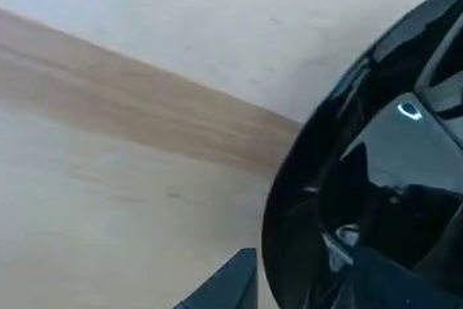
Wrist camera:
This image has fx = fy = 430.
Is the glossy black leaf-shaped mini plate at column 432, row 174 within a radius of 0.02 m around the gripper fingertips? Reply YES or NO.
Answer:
NO
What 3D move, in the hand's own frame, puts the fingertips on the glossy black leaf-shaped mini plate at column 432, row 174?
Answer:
0.030 m right, then 0.023 m up, then 0.009 m forward
